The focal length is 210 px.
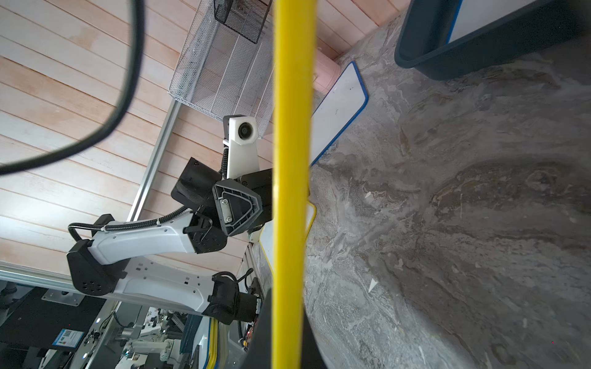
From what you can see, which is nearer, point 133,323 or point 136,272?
point 136,272

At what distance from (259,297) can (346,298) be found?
33.8cm

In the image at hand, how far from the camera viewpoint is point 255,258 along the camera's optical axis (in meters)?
0.75

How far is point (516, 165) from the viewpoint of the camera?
0.20m

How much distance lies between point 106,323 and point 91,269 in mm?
712

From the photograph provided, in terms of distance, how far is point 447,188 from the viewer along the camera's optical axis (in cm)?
24.3

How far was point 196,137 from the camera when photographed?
0.74 meters

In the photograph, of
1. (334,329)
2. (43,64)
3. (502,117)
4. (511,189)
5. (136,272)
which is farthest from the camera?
(43,64)

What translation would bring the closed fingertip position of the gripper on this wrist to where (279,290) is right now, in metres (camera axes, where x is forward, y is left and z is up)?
(-0.043, 0.002, 0.025)

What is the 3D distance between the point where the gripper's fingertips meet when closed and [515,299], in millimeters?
205

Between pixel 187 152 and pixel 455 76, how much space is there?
740mm

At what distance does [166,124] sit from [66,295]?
71.4cm

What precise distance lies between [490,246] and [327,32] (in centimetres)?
66.6

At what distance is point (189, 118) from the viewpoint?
0.72 m

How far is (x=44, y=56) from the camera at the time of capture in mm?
583

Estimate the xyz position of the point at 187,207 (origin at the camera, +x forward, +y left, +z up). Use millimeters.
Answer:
(348, 162, -39)

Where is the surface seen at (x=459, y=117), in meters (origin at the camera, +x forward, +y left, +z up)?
(0.259, -0.221, 0.075)

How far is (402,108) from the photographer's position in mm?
350

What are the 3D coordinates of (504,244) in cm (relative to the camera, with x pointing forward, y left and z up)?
(18.4, -19.7, -5.2)

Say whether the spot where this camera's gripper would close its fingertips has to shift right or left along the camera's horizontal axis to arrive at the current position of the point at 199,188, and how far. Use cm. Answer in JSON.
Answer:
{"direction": "left", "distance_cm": 13.2}

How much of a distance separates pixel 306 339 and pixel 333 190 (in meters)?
0.41

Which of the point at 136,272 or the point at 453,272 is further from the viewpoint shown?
the point at 136,272

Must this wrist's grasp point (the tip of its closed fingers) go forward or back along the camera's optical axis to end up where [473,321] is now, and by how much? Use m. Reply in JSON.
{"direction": "forward", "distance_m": 0.091}

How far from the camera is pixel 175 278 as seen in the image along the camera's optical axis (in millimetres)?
465

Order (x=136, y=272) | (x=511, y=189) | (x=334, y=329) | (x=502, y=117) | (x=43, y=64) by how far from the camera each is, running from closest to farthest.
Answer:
(x=511, y=189) < (x=502, y=117) < (x=334, y=329) < (x=136, y=272) < (x=43, y=64)

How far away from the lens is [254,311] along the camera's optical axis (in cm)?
53.1

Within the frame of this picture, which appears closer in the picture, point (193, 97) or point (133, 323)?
point (193, 97)
